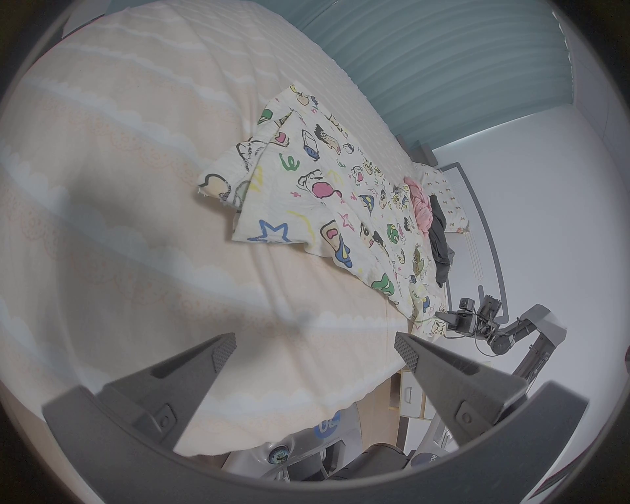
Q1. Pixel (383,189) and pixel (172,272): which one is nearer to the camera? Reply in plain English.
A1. Measured from the camera, the closer of pixel (383,189) and pixel (172,272) is pixel (172,272).

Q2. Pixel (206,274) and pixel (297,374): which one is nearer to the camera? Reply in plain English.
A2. Measured from the camera, the closer of pixel (206,274) and pixel (297,374) is pixel (206,274).

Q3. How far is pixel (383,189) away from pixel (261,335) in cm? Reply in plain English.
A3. distance from pixel (383,189) to pixel (261,335) is roughly 39.5 cm

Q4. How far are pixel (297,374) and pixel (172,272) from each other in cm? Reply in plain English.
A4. In the real scene, pixel (297,374) and pixel (172,272) are separated by 11.5 cm, point to point.

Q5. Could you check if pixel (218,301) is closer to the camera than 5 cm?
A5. no

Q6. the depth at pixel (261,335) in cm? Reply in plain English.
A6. From the lens, pixel (261,335) is about 10.6 cm away.

